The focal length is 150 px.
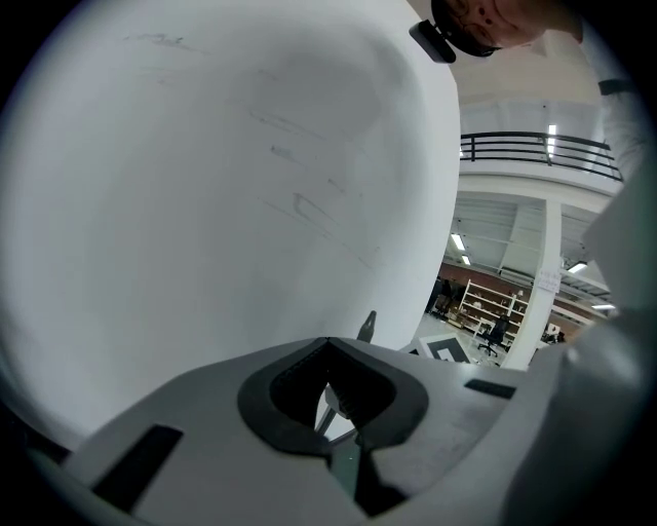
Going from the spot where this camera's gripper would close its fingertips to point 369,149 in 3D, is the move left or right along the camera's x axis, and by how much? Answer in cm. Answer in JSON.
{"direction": "right", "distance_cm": 5.7}

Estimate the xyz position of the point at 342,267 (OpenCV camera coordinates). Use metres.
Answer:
(0.023, 0.007, 0.230)

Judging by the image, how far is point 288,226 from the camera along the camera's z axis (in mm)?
170

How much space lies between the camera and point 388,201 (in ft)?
0.835

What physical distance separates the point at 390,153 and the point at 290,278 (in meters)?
0.271

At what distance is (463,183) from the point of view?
170.8cm

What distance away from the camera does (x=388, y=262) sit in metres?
0.295

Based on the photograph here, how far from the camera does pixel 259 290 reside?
0.167m

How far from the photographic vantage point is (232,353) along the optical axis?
0.163 m

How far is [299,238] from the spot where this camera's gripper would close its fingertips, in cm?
11.6

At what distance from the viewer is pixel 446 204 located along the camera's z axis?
42.3 centimetres

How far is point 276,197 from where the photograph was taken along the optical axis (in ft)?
0.504

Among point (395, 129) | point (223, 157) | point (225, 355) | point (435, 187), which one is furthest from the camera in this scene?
point (435, 187)

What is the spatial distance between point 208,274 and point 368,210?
0.747 ft

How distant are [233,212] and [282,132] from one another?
10.2cm

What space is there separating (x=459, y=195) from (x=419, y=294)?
250.6 centimetres

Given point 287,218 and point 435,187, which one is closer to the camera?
point 287,218

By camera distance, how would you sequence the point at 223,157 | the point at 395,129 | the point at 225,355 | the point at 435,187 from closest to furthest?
the point at 223,157 → the point at 225,355 → the point at 395,129 → the point at 435,187

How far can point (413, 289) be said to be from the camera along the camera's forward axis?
0.400 metres

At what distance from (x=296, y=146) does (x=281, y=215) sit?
81 millimetres

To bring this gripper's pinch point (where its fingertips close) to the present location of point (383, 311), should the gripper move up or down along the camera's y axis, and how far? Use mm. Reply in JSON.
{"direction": "down", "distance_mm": 58}

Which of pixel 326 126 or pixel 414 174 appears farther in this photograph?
pixel 414 174

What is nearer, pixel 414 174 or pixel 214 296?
pixel 214 296

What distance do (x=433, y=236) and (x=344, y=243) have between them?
13.66 inches

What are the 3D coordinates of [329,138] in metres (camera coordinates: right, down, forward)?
(0.002, -0.159, 0.165)

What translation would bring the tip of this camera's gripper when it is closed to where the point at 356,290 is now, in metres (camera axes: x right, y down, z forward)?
(0.043, -0.007, 0.151)

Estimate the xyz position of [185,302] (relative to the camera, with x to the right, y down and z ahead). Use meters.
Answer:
(-0.146, 0.041, 0.123)
